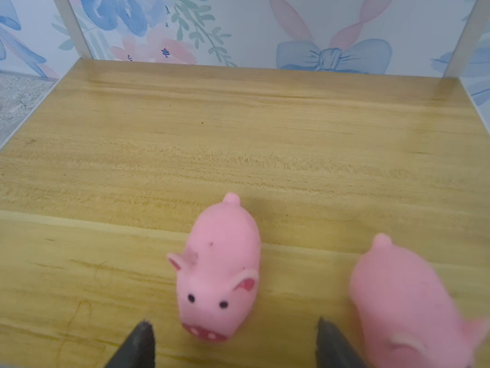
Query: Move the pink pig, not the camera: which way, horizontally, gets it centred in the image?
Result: left
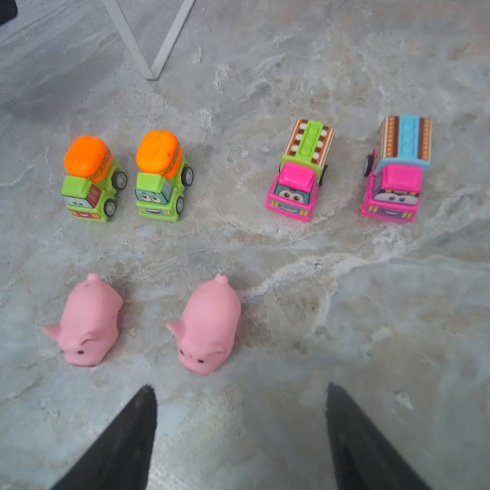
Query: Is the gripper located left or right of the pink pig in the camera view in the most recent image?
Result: right
